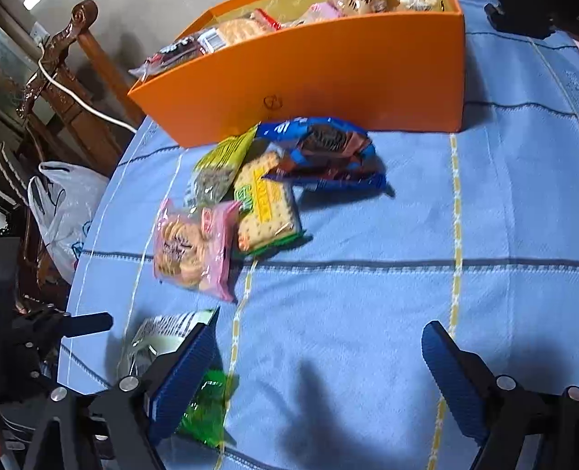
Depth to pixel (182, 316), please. Somewhere near 0.233 meters.
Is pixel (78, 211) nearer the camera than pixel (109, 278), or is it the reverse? Looks like pixel (109, 278).
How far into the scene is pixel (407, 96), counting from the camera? The camera is 0.189 meters from pixel (407, 96).
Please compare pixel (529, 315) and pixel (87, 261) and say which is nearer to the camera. Pixel (529, 315), it seems.
